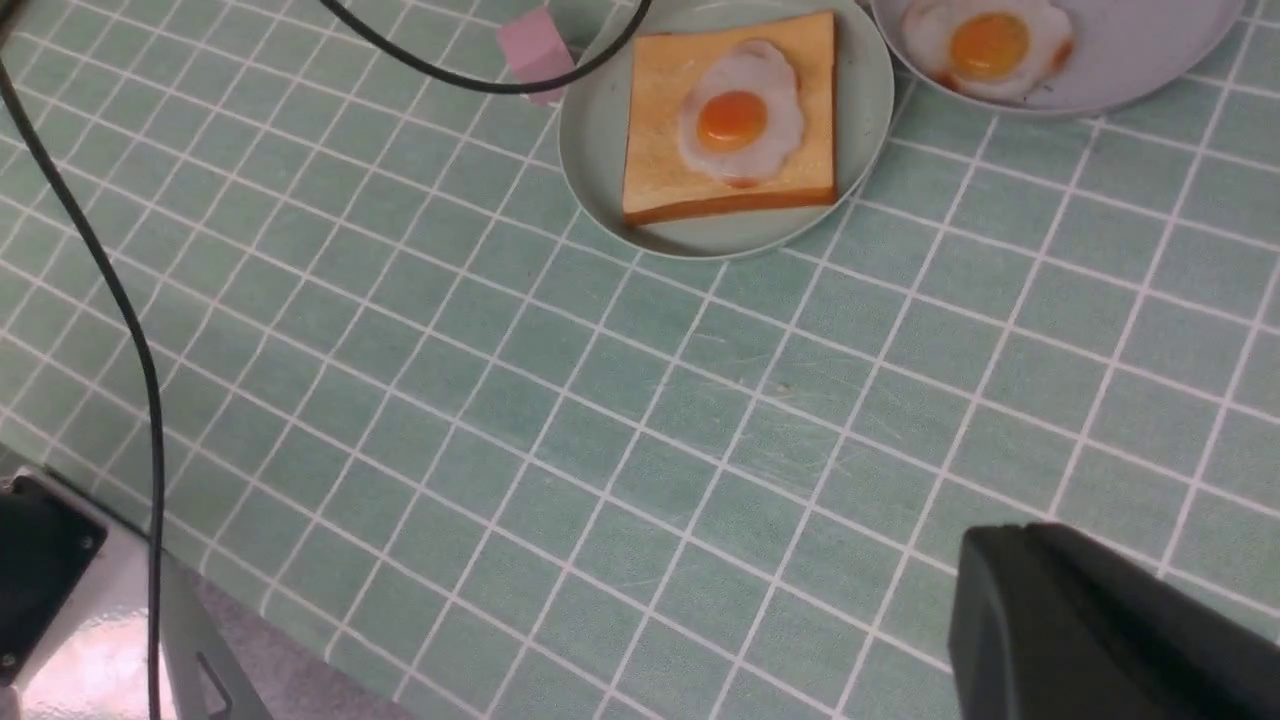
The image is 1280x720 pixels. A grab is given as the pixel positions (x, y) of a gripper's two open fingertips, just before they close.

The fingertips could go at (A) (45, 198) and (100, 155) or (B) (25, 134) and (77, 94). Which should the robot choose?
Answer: A

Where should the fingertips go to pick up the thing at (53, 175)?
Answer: [[4, 279], [76, 138]]

